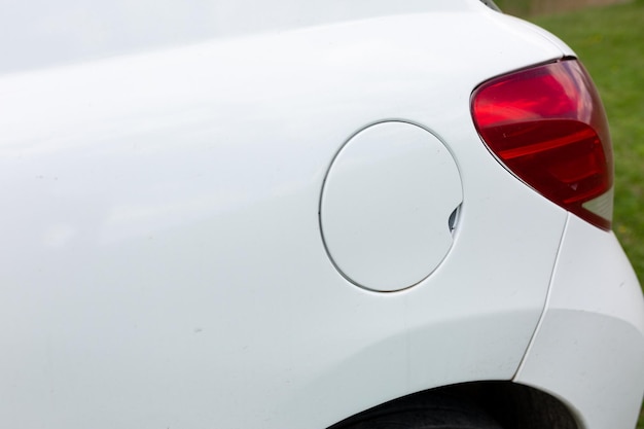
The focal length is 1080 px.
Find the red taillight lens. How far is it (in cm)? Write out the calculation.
Location: (550, 136)
Edges: (505, 76), (610, 224)
Apparent size = √((610 − 505)² + (224 − 76)²) = 181 px
Physical size ≈ 19.0 cm
Depth = focal length × physical size / apparent size = 1080 × 19.0 / 181 = 113.4 cm
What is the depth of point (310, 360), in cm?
106.0
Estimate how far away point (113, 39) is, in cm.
109.4
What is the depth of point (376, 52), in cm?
111.4
